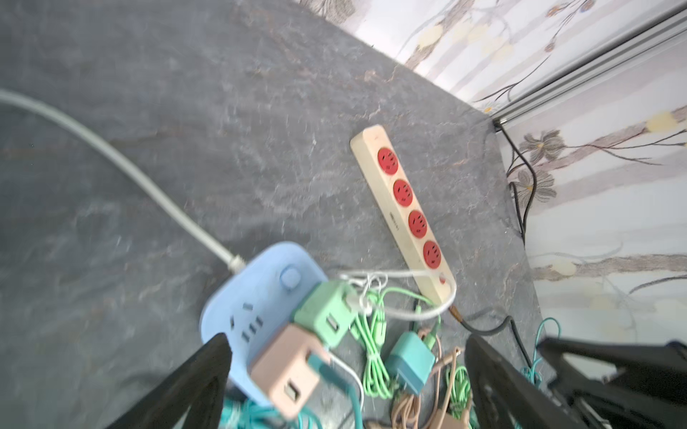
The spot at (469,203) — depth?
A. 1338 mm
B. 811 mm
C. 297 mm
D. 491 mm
D
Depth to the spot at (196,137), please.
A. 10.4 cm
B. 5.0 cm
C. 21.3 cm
C
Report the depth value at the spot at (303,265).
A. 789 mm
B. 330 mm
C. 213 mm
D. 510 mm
C
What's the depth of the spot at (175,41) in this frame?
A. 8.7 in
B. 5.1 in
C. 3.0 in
A
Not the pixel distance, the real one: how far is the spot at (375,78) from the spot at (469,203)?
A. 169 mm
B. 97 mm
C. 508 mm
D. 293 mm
D
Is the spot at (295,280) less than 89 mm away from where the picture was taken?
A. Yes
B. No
B
